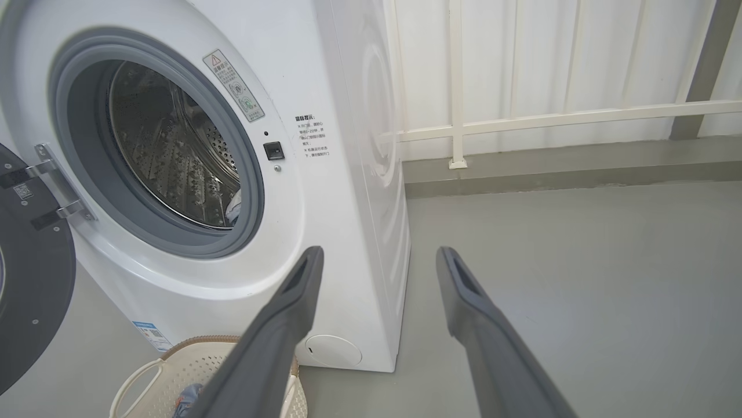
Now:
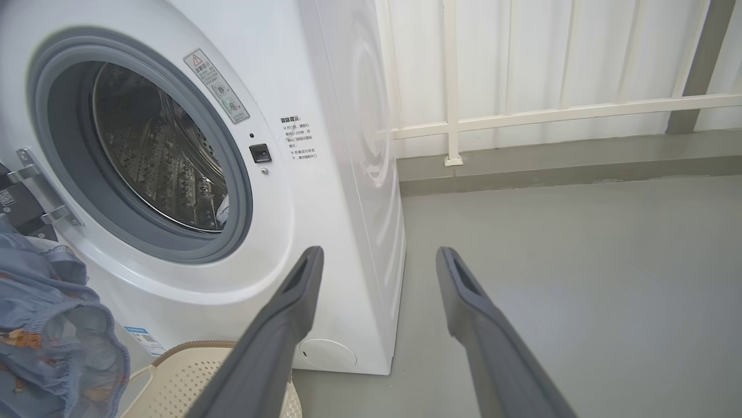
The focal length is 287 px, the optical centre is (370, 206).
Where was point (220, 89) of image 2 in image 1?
[237, 88]
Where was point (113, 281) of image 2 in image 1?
[123, 276]
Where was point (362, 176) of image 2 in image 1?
[370, 176]
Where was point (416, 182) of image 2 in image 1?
[421, 184]
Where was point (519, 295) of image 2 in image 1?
[523, 296]
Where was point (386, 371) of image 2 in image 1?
[390, 369]
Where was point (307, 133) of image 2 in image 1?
[320, 131]
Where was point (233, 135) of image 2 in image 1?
[248, 133]
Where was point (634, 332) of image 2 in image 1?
[637, 334]
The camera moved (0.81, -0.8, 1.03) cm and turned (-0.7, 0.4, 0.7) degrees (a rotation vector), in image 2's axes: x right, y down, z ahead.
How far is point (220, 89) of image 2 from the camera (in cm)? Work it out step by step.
Match in image 1: (237, 88)
Lens distortion: small
Without the rotation = (237, 88) rotated by (0.7, -0.4, -0.7) degrees = (232, 85)
Disparity in x = 232 - 220 = 12 px
Pixels from centre = 232 - 370 = -138 px
Depth = (focal length * move right - pixels from centre * move ahead) / disparity = (287 * 0.81 - (-138) * 1.03) / 12 = (232.47 - (-142.14)) / 12 = 374.61 / 12 = 31.2 cm
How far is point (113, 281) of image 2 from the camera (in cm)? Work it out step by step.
Match in image 1: (123, 276)
Lens distortion: too large to triangulate
Depth by eye ~ 50.4 cm
